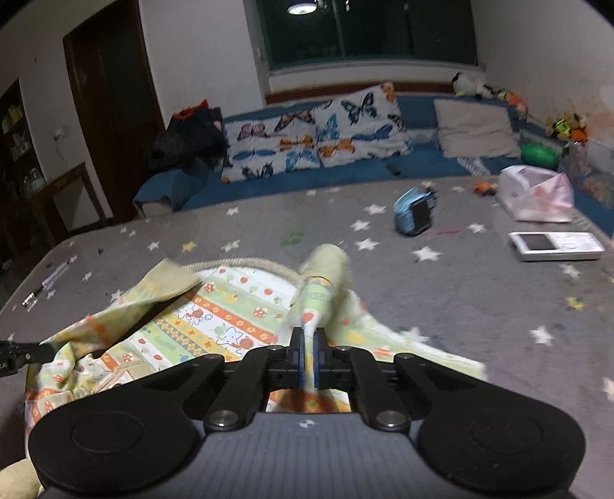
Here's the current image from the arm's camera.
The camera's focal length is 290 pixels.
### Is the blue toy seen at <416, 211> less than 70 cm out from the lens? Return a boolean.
true

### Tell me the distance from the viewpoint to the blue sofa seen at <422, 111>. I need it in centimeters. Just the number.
159

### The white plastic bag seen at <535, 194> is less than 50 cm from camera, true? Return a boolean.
true

